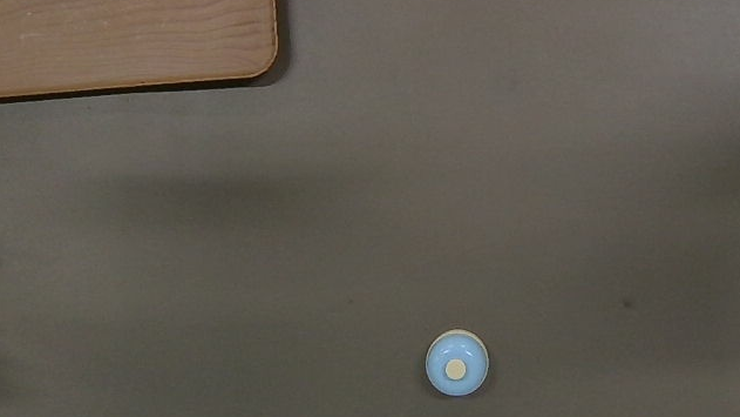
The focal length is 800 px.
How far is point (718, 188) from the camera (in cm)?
84.7
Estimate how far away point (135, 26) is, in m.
0.85
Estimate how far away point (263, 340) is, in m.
0.84
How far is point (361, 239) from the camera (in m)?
0.84
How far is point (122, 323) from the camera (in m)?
0.82
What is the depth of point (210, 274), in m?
0.84
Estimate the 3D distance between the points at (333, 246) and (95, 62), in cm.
31.9
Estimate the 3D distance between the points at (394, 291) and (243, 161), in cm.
21.2
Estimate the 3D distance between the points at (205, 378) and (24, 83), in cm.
36.6
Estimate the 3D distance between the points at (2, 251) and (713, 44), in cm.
78.6
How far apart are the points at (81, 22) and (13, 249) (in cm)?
24.9
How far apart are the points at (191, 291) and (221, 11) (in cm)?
29.7
